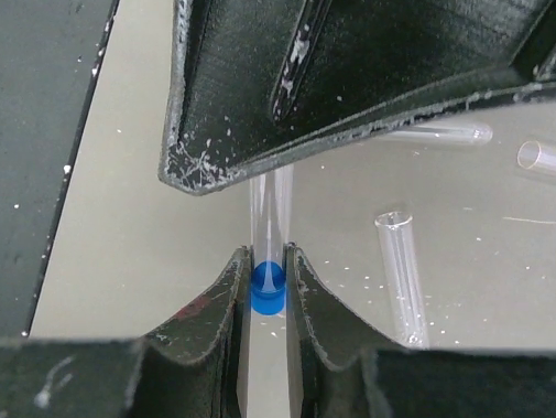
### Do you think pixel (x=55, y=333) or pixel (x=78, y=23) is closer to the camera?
Pixel (x=78, y=23)

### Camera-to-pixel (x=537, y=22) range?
68 millimeters

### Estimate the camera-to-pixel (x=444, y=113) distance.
78 millimeters

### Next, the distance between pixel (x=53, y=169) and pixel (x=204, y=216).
83 millimeters

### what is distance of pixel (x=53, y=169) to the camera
227 millimeters

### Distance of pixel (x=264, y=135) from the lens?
93 millimeters

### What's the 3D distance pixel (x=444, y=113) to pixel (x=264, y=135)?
37 millimeters

